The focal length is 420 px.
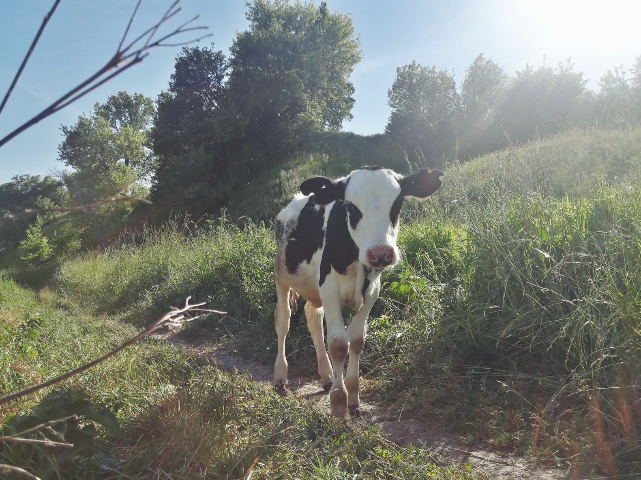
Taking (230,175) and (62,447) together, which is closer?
(62,447)

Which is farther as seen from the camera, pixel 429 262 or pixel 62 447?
pixel 429 262

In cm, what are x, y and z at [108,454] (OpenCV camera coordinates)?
(-109, 111, 218)

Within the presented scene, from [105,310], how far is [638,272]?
8.88 meters

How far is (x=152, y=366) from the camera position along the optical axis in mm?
3664

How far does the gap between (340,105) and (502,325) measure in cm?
3433

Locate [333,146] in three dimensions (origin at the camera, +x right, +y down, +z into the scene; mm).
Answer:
(764, -5500, 24981)

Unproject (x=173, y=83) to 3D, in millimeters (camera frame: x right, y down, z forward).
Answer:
(-10082, -10707, 29069)

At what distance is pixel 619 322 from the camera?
10.0ft

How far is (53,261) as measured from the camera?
2099cm

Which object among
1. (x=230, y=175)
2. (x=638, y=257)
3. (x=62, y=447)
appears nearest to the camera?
(x=62, y=447)

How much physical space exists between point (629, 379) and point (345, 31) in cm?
3907

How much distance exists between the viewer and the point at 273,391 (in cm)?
357

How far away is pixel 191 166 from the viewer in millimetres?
21904

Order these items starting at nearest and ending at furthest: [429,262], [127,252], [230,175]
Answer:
[429,262]
[127,252]
[230,175]

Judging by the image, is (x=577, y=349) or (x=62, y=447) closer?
(x=62, y=447)

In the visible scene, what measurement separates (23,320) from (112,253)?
310 inches

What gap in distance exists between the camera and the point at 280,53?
93.3ft

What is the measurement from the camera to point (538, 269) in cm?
380

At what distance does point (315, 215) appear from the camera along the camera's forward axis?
14.6ft

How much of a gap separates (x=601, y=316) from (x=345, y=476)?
2.17 m

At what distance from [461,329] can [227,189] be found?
61.5ft

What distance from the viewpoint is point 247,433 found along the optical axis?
2532mm
